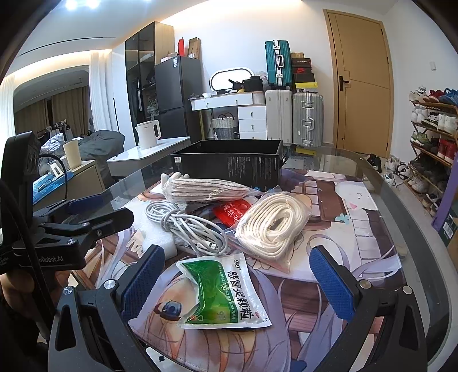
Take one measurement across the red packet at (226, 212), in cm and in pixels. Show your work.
Real span ≈ 3.6 cm
Opposite edges: (220, 221), (238, 199)
Apparent span = √((238 - 220)² + (221 - 199)²) = 28 px
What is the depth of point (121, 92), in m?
2.263
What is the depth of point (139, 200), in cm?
30.2
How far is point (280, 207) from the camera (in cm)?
19.3
